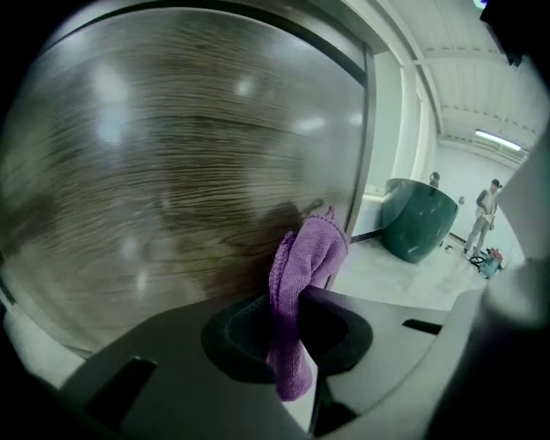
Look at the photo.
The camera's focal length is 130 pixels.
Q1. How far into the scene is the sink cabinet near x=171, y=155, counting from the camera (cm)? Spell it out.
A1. Four centimetres.

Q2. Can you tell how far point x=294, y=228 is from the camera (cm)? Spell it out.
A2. Ten centimetres.

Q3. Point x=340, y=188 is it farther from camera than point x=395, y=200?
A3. No.

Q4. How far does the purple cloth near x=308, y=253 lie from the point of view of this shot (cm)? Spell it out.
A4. Nine centimetres.

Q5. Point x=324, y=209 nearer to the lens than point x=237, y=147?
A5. No.

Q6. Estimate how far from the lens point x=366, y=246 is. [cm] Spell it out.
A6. One hundred twelve centimetres.

